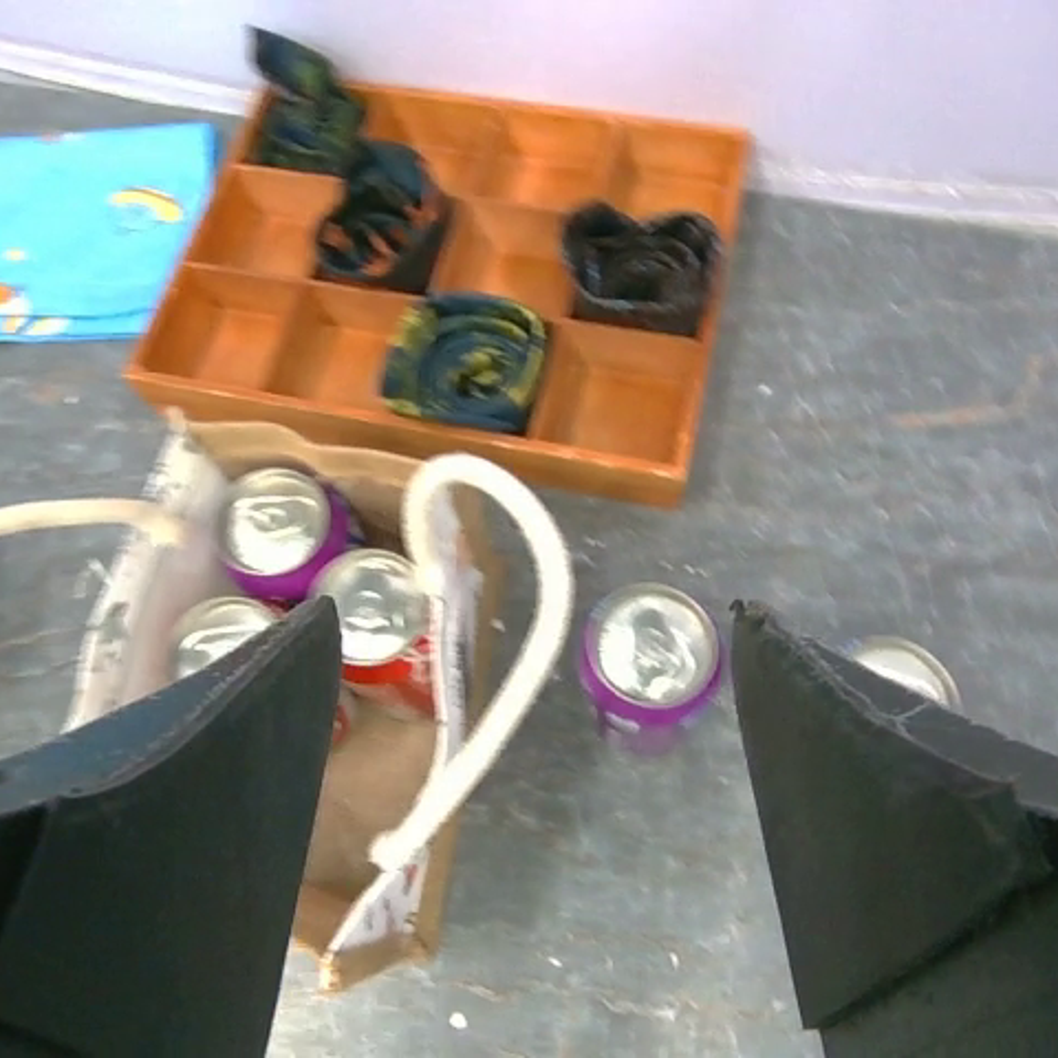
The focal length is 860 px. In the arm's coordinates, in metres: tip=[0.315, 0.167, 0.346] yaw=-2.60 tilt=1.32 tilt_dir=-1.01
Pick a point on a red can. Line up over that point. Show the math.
Red can: at (384, 616)
Going straight down, the gripper lands at: (580, 826)
Offset right in the image ≈ -0.082 m
Offset up in the image ≈ 0.079 m
Image right, in the arm's axes = (cos(yaw), sin(yaw)) = (cos(-2.60), sin(-2.60)) = (-0.857, -0.516)
Image up, in the arm's axes = (-sin(yaw), cos(yaw)) = (0.516, -0.857)
Move = offset right · image right + offset up · image up = -0.082 · (-0.857, -0.516) + 0.079 · (0.516, -0.857) = (0.111, -0.025) m
Goal = tip + move = (0.315, 0.167) + (0.111, -0.025) = (0.426, 0.142) m
Length of the move = √(0.111² + (-0.025)²) = 0.114 m
Already lined up (within 0.02 m)? 0.114 ≥ 0.02, so no
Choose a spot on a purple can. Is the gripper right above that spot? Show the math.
Purple can: at (649, 651)
Going straight down, the gripper lands at: (580, 826)
Offset right in the image ≈ 0.033 m
Offset up in the image ≈ 0.061 m
Image right, in the arm's axes = (cos(yaw), sin(yaw)) = (cos(-2.60), sin(-2.60)) = (-0.857, -0.516)
Image up, in the arm's axes = (-sin(yaw), cos(yaw)) = (0.516, -0.857)
Move = offset right · image right + offset up · image up = 0.033 · (-0.857, -0.516) + 0.061 · (0.516, -0.857) = (0.003, -0.069) m
Goal = tip + move = (0.315, 0.167) + (0.003, -0.069) = (0.318, 0.098) m
Length of the move = √(0.003² + (-0.069)²) = 0.069 m
Lined up (within 0.02 m)? 0.069 ≥ 0.02, so no
